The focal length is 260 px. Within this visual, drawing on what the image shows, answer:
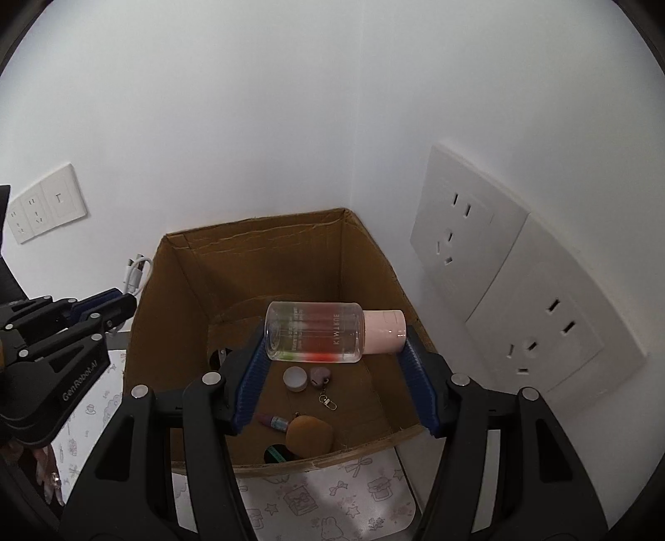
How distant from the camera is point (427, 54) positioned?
4.97 inches

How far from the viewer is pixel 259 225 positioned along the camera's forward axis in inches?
13.37

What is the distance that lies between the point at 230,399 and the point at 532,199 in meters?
0.145

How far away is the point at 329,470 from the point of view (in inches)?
10.82

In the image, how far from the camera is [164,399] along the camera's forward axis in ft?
0.207

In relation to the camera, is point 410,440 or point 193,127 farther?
point 410,440

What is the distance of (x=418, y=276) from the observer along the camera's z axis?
8.22 inches

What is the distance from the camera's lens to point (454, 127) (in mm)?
130

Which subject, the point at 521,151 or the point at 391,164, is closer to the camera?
the point at 521,151

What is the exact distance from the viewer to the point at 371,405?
1.101ft

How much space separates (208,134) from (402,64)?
0.717ft

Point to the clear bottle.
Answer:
(328, 332)

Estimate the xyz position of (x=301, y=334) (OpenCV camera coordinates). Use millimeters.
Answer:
(-14, 30, 104)

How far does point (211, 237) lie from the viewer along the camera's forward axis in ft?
1.078

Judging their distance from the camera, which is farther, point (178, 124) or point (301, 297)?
point (301, 297)

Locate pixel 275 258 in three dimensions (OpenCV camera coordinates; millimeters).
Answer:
(-89, -7, 382)

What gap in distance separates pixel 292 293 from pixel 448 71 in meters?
0.396

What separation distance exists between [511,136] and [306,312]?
130 mm
